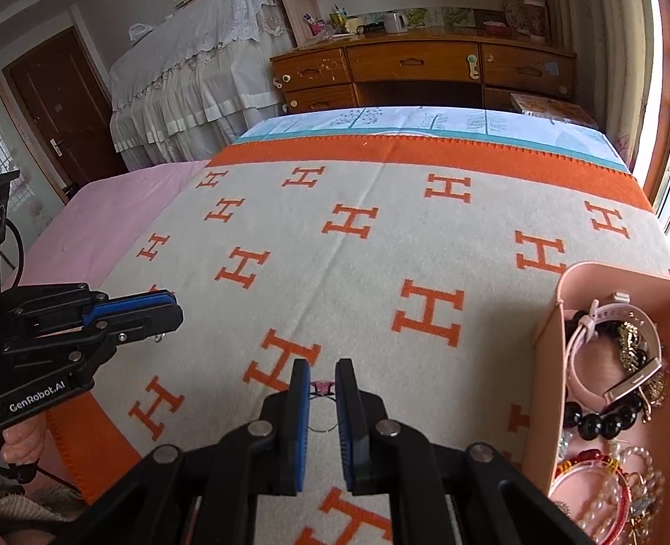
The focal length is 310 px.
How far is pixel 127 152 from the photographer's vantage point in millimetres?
1814

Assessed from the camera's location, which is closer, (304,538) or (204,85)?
(304,538)

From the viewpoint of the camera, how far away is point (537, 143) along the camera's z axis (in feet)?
1.05

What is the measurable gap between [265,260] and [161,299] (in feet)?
0.41

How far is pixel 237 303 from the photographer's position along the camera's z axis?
0.816 ft

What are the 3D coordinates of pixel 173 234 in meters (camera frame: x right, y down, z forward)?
(-0.209, -0.052, 0.360)

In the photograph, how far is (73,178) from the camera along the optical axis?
85.46 inches

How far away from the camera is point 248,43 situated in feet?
3.51

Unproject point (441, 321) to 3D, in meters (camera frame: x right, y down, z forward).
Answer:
(0.071, 0.032, 0.194)

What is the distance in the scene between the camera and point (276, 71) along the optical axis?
3.610 ft

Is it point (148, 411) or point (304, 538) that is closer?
point (304, 538)

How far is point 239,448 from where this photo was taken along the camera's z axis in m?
0.07

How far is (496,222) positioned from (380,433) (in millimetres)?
229

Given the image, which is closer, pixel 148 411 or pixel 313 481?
pixel 313 481

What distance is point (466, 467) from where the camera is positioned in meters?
0.06

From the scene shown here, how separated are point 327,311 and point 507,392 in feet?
0.45

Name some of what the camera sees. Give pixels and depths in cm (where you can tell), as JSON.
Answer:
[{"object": "pink watch", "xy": [622, 344]}, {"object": "small pink butterfly earring", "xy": [323, 388], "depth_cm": 18.3}, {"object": "pink sheet", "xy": [119, 208], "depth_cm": 85.1}, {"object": "orange-and-cream H-patterned blanket", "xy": [371, 263], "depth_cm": 24.3}, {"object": "wooden desk", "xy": [421, 72], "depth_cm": 90.0}]

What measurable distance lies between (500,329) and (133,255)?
0.43 m
